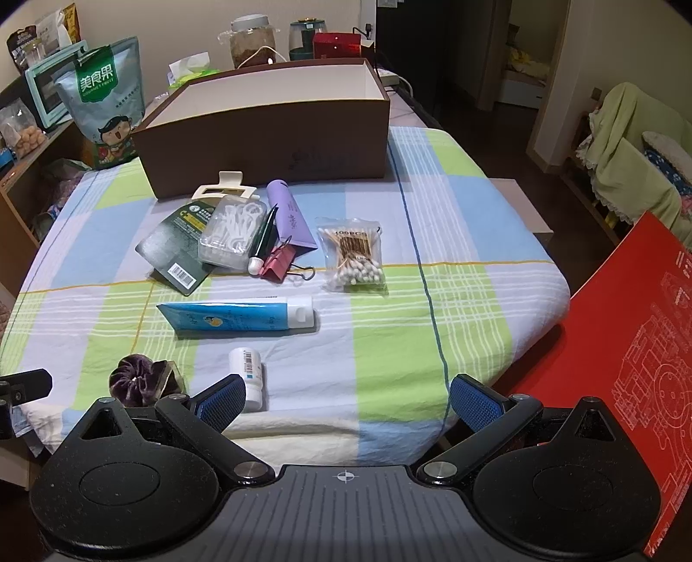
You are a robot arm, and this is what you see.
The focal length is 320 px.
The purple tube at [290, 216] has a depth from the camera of 13.5 in.
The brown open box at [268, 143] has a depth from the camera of 14.4 in.
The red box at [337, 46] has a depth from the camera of 18.5 in.
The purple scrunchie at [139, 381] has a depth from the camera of 8.3 in.
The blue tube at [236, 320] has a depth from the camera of 10.6 in.
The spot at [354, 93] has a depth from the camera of 20.5 in.
